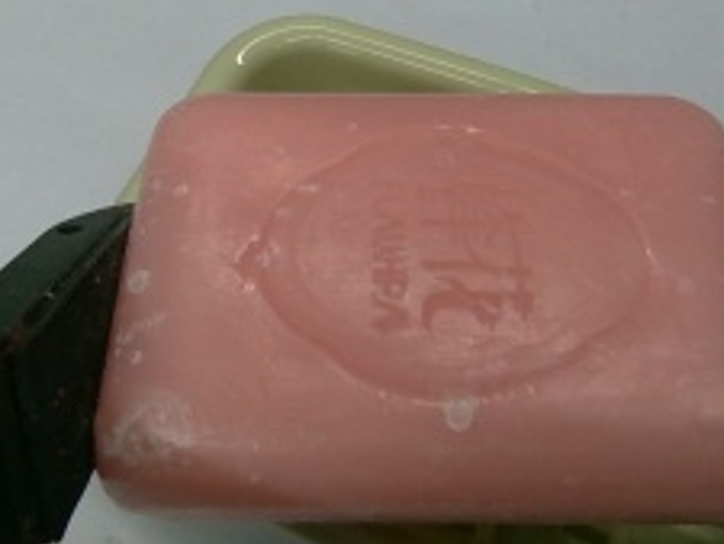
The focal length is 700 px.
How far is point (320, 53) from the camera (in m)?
0.133
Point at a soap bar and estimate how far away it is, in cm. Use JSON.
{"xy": [448, 329], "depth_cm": 7.2}
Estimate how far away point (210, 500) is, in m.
0.069
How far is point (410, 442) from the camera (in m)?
0.068
